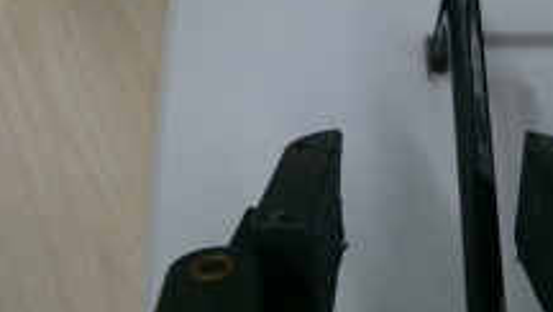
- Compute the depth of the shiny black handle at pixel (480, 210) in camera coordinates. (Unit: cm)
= 10.0
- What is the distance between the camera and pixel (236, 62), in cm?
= 17.8
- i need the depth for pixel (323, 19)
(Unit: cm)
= 17.8
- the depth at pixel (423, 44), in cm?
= 17.2
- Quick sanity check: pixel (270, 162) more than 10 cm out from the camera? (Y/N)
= Y.
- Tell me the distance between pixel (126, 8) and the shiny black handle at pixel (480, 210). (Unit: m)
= 0.165
